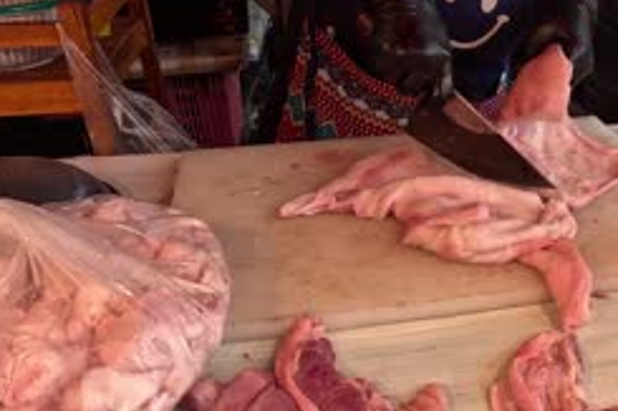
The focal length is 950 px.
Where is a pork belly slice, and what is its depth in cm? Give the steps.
Position in the image: (462, 220)
Opposite edges: (339, 177), (591, 273)
Apparent span = √((591 - 339)² + (273 - 177)²) = 270 px
Physical span ≈ 27.5 cm
Depth = focal length × physical span / apparent span = 950 × 27.5 / 270 = 96.8 cm
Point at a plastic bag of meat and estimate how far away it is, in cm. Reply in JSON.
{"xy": [31, 341], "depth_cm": 68.4}
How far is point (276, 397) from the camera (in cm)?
78.1
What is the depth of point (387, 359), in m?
0.847
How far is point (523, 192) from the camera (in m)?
0.980
